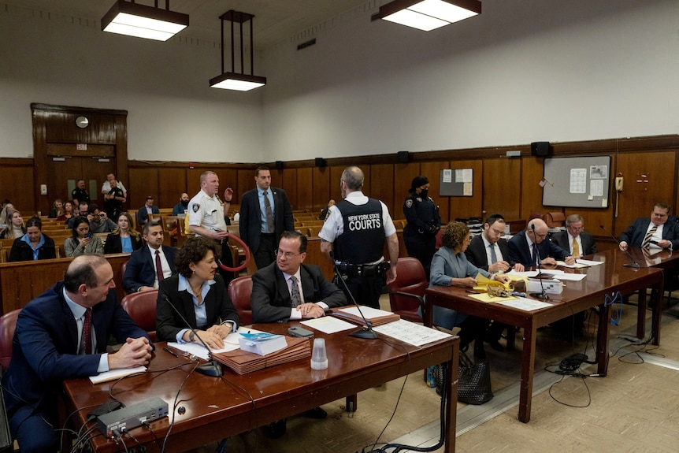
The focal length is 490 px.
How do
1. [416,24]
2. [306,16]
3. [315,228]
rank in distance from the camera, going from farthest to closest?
[306,16], [315,228], [416,24]

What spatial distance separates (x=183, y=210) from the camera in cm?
1103

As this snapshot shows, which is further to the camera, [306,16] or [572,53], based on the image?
[306,16]

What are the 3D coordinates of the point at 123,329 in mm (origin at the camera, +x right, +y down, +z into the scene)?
(-1036, 494, 2365)

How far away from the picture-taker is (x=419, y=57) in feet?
32.1

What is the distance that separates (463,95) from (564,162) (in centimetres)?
232

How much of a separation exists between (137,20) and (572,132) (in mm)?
6484

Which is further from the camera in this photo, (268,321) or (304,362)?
(268,321)

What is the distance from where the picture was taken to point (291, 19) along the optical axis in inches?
450

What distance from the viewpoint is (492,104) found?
337 inches

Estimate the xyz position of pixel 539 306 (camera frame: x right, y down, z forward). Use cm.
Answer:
(124, 50, 307)

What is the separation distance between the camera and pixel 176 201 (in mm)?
13188

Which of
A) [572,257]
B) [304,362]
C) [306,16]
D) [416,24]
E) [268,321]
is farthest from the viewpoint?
[306,16]

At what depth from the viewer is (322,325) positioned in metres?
2.57

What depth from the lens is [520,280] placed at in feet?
11.5

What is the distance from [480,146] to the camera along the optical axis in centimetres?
884

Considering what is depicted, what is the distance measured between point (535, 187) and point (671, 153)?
2.00m

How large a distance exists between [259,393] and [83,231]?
463 centimetres

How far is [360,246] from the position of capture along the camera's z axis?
12.1 feet

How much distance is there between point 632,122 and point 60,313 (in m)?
7.34

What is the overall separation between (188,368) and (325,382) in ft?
1.87

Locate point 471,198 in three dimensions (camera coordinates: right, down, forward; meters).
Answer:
(2.43, -0.51, 9.11)

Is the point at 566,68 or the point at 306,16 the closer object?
the point at 566,68
